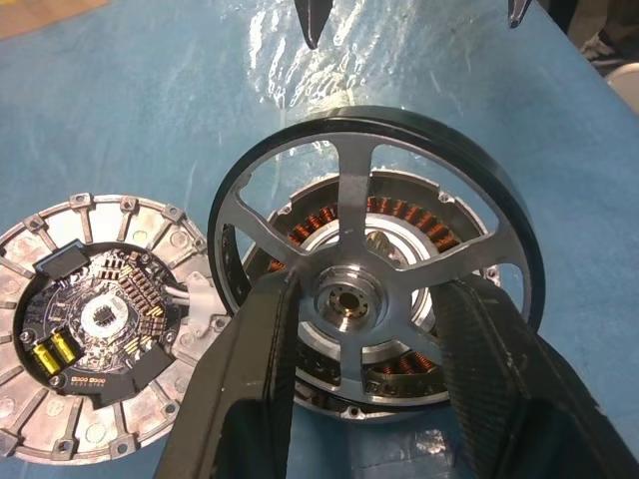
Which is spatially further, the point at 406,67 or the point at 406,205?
the point at 406,67

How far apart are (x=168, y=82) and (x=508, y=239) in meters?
0.304

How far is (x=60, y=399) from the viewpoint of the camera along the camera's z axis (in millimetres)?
130

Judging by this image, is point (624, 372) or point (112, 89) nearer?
point (624, 372)

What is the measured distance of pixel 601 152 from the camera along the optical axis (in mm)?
189

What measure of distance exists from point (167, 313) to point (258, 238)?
6.3cm

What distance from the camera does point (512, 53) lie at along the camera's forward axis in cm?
23.6

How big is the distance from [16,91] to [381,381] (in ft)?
1.425

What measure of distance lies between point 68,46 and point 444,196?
1.390 ft

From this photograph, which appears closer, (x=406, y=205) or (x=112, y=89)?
(x=406, y=205)

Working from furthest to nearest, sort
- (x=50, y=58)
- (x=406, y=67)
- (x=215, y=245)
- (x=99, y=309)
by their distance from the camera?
1. (x=50, y=58)
2. (x=406, y=67)
3. (x=99, y=309)
4. (x=215, y=245)

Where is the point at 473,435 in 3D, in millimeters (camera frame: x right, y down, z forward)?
(29, 37, 75)

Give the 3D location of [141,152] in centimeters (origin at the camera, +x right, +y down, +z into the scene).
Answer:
(-12.6, -6.3, 27.3)

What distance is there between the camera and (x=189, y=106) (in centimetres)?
28.5

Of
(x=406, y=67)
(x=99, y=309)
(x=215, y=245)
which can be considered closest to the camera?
(x=215, y=245)

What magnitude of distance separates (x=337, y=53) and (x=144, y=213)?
0.189m

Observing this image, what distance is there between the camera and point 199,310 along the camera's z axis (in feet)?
0.464

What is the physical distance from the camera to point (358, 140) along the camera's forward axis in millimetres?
80

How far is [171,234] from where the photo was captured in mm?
150

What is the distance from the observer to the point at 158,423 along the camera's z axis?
0.129 metres

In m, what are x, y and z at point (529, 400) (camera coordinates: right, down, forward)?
(0.032, 0.025, 0.060)

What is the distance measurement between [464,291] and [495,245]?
12mm

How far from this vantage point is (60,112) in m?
0.327
